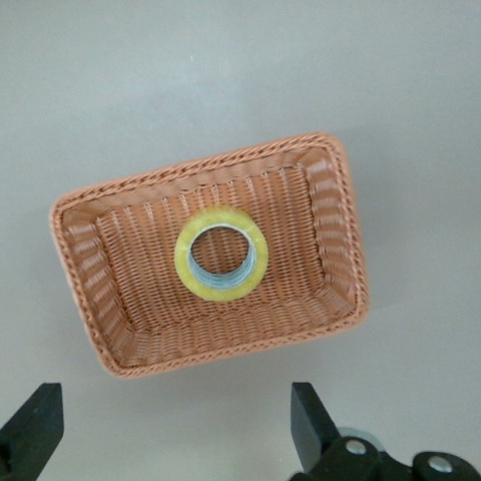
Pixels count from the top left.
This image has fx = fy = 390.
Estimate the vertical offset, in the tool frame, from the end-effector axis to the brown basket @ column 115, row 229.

2.0 inches up

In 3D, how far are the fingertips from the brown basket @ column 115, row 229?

approximately 14.3 inches

